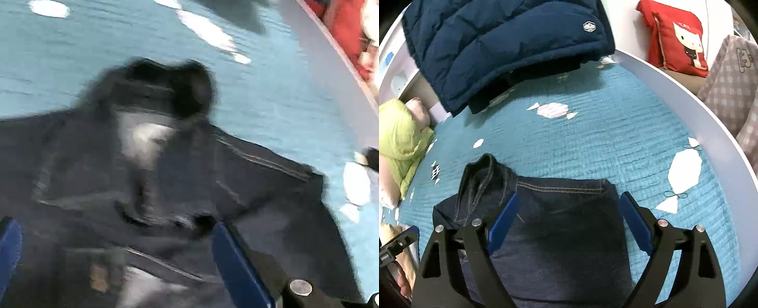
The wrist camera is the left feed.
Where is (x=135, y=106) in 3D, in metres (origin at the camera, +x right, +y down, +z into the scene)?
(-0.055, -0.049, 0.321)

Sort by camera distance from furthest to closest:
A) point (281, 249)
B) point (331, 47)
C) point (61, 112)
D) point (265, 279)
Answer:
1. point (331, 47)
2. point (281, 249)
3. point (61, 112)
4. point (265, 279)

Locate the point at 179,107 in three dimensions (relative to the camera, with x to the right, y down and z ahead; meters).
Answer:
(-0.011, -0.050, 0.342)

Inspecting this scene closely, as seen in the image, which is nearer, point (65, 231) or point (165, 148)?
point (65, 231)

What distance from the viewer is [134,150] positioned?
0.978 ft

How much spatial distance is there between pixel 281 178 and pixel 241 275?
0.351 metres

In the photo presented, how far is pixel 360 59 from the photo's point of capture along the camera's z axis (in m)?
1.029

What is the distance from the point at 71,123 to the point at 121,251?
0.404 ft

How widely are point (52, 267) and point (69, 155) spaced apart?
9.9 cm

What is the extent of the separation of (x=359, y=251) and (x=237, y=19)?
518 millimetres

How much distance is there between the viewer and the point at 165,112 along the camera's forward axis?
33.6cm

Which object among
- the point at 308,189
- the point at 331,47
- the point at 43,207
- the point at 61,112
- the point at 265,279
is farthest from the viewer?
the point at 331,47

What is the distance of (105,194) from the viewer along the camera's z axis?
0.863ft

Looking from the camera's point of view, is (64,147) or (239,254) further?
(64,147)

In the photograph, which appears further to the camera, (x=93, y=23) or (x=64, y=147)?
(x=93, y=23)

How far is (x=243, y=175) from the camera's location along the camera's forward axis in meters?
0.386

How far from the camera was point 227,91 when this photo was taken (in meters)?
0.478

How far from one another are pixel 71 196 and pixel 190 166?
12.5cm

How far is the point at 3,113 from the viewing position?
10.35 inches

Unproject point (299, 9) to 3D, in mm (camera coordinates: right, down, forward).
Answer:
(317, -376, 765)

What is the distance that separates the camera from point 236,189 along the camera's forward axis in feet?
1.209

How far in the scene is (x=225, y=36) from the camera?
578mm

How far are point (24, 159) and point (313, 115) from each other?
531mm
